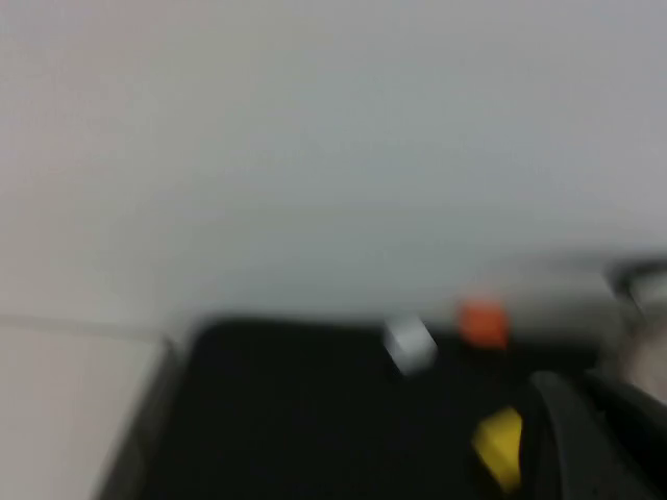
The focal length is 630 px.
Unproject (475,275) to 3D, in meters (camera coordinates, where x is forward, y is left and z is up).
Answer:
(0.604, -0.140, -0.016)

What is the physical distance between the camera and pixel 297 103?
1.620 feet

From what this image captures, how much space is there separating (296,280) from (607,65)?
1.103 feet

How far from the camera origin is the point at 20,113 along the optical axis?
0.53m

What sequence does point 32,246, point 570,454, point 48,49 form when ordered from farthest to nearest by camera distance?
point 32,246 → point 48,49 → point 570,454

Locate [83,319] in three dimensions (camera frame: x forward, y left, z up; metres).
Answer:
(0.714, 0.277, -0.069)

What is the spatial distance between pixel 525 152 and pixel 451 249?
0.12 metres

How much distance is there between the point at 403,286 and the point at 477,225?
105mm

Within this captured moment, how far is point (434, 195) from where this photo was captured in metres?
0.54

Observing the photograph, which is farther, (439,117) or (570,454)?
(439,117)

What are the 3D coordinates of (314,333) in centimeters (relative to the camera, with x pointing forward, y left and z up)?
(66.9, 1.6, -8.1)

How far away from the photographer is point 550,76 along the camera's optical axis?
455 mm

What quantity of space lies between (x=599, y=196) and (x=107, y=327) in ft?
1.75

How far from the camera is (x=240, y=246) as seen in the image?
1.999 feet

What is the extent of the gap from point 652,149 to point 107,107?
432mm

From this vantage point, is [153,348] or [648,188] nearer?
[648,188]

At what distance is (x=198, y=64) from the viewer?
48.1cm

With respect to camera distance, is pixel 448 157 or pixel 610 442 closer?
pixel 610 442

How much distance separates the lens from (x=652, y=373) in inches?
18.39

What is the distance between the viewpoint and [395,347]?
64.1 cm

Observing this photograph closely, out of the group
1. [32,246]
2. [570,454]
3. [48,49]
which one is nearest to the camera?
[570,454]

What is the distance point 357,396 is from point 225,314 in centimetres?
17.4

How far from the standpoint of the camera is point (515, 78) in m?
0.46
